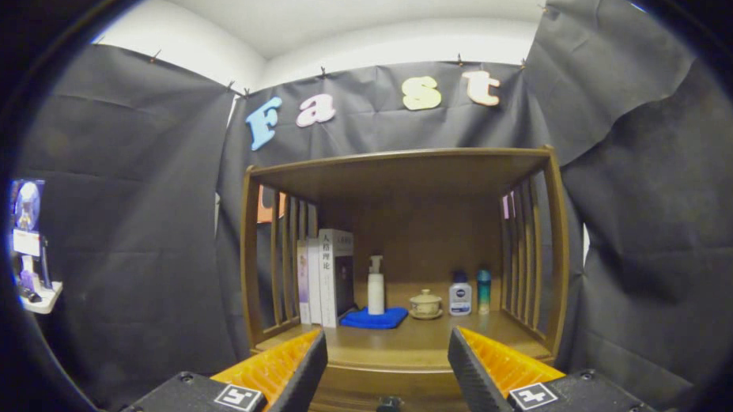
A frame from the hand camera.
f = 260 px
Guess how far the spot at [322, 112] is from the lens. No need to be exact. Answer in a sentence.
Its depth is about 55in.
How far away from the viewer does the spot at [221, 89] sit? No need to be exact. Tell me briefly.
Depth: 56in.
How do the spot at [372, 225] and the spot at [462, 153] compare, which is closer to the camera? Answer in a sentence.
I'd say the spot at [462, 153].
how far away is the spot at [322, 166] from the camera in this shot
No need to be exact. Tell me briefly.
Depth: 18in.
